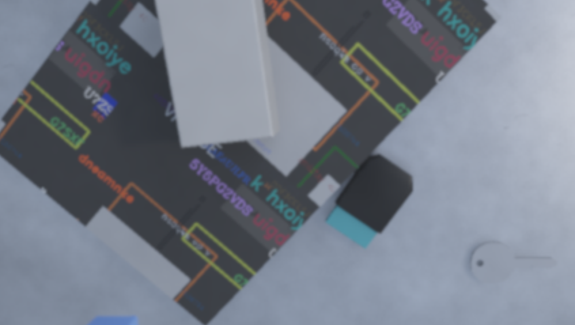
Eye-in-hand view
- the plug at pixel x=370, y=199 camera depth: 29 centimetres
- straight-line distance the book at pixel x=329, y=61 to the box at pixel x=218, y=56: 6 centimetres
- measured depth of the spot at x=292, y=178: 29 centimetres
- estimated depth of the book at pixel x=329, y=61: 28 centimetres
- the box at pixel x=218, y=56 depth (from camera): 26 centimetres
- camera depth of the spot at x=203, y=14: 26 centimetres
